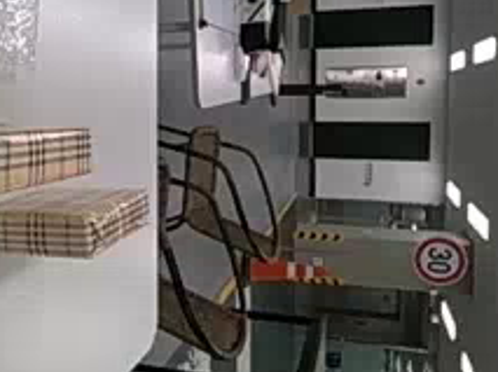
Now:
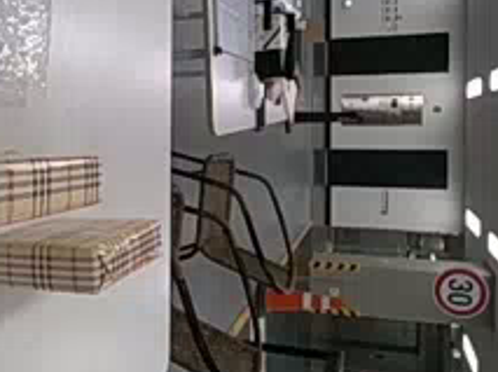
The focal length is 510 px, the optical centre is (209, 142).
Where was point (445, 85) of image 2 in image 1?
[429, 58]
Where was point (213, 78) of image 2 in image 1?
[199, 50]
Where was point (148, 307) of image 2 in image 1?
[137, 274]
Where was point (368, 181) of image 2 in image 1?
[352, 153]
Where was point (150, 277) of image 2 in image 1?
[139, 245]
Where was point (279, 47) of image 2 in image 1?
[264, 20]
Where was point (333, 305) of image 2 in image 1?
[316, 274]
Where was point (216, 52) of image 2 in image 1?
[201, 25]
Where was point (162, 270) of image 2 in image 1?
[150, 238]
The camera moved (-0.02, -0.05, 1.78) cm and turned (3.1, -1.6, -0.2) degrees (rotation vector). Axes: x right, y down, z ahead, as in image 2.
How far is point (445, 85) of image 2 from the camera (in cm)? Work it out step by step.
Same point in image 1: (429, 58)
Lens distortion: small
Without the rotation = (429, 58) rotated by (-3.1, 1.6, 0.2) degrees = (445, 86)
Disparity in y = 86 - 85 = 1 px, too small to triangulate
Depth ≈ 796.5 cm
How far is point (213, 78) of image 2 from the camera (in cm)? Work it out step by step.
Same point in image 1: (199, 50)
Lens distortion: small
Without the rotation = (199, 50) rotated by (-3.1, 1.6, 0.2) degrees = (214, 78)
Disparity in x = 214 - 213 = 1 px, too small to triangulate
Depth ≈ 122.8 cm
